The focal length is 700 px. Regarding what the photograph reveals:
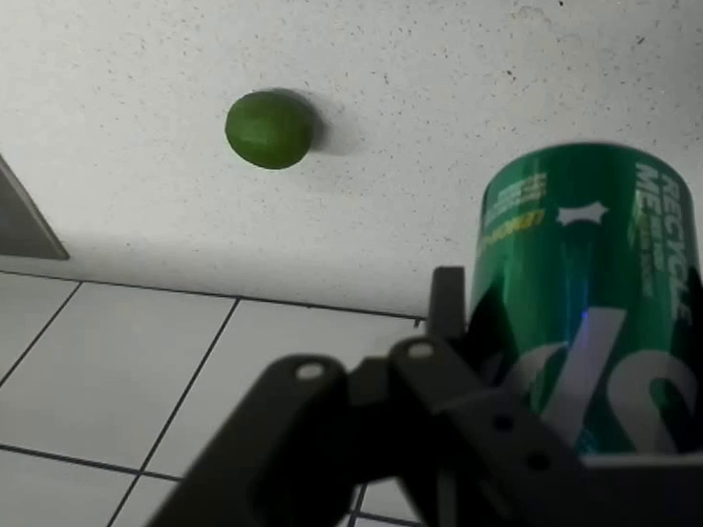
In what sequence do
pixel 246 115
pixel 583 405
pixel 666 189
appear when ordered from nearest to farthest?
pixel 583 405
pixel 666 189
pixel 246 115

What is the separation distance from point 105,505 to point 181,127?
13.15 inches

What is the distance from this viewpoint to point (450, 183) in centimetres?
56.1

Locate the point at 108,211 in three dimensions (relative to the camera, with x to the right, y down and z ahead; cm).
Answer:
(-24.1, -5.4, 74.7)

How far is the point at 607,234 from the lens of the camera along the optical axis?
5.76 inches

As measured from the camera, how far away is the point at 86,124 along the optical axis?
65.7 centimetres

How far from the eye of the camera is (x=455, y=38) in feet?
1.510

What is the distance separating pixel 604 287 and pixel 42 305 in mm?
823

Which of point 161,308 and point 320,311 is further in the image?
point 161,308

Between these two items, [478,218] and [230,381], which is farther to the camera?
[230,381]

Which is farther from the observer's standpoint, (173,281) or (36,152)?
(173,281)

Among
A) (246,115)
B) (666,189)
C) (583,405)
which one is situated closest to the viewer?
(583,405)

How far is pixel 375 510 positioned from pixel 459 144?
309 mm

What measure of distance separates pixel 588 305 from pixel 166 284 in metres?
0.726

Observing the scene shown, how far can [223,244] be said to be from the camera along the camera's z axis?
728 millimetres

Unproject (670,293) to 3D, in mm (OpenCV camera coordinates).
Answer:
(68, 7, 141)

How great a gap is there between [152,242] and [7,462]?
239 millimetres

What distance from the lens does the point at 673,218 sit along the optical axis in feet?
0.504

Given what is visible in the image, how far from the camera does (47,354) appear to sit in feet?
2.623

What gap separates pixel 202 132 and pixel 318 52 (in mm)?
152

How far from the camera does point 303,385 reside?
11.6 cm

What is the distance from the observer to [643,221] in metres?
0.149

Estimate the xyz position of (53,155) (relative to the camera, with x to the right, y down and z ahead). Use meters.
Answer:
(-0.278, -0.104, 0.705)
